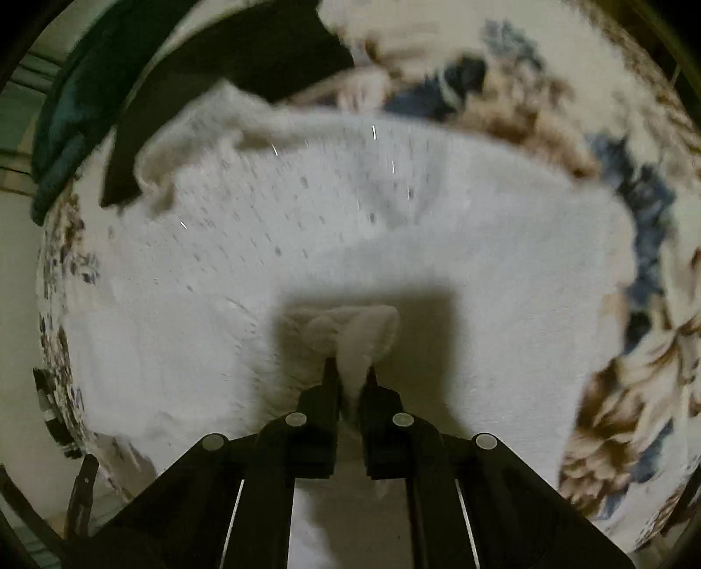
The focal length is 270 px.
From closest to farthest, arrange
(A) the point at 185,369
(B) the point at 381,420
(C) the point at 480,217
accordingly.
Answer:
(B) the point at 381,420 < (C) the point at 480,217 < (A) the point at 185,369

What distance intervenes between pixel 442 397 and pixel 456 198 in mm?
95

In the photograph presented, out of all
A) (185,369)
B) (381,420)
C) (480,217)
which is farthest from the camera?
(185,369)

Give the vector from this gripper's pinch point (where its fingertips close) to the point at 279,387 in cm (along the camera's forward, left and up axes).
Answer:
(1.1, 3.9, -1.5)

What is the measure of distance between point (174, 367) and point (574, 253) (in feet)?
0.870

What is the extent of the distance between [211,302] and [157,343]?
7.5 centimetres

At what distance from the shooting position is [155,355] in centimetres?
17.7

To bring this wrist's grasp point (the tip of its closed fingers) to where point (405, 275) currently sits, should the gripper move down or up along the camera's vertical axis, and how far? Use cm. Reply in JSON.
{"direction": "up", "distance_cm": 4.6}

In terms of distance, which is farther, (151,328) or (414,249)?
(151,328)

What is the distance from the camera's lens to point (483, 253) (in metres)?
0.112

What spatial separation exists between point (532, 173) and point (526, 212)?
22mm

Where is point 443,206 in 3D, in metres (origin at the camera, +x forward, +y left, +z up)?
(0.118, -0.046, 0.043)

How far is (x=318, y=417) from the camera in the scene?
7.8 centimetres

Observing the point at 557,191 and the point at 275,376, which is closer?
the point at 557,191

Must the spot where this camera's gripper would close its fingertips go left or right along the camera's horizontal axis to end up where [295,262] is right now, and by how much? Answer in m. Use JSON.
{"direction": "left", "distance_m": 0.029}

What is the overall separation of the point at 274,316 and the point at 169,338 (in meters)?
0.103

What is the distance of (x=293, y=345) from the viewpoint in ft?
0.454

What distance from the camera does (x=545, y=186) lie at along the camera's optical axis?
98 millimetres

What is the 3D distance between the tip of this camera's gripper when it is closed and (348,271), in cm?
4.9

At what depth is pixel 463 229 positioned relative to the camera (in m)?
0.115

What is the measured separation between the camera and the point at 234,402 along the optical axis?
0.494ft

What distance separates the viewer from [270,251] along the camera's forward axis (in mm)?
146

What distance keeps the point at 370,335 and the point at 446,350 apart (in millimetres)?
37

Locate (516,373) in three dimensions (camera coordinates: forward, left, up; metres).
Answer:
(0.104, -0.080, -0.036)

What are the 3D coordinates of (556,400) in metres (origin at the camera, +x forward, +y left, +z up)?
(0.096, -0.104, -0.052)

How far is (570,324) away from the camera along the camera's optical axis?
0.095 meters
